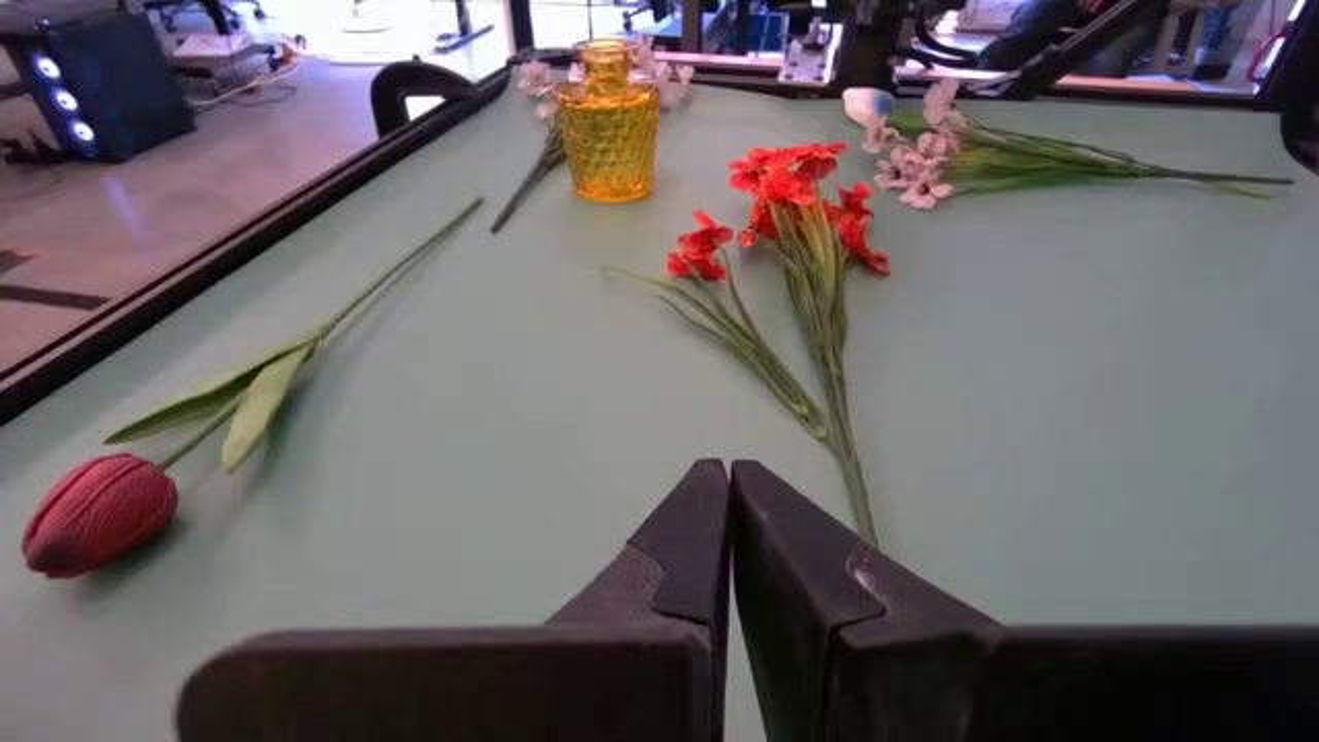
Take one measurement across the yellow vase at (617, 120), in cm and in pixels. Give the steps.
Actual size ≈ 6.8 cm
Opposite edges: (559, 120), (656, 120)
Size in the image = 656 - 559 = 97 px
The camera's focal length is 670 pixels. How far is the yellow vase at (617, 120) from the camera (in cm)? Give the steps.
Depth = focal length * actual size / size in the image = 670 * 6.8 / 97 = 47.0 cm
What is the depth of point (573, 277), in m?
0.404
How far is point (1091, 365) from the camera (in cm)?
33.1
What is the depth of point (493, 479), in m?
0.277
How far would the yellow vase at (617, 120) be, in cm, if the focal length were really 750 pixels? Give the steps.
Depth = focal length * actual size / size in the image = 750 * 6.8 / 97 = 52.6 cm
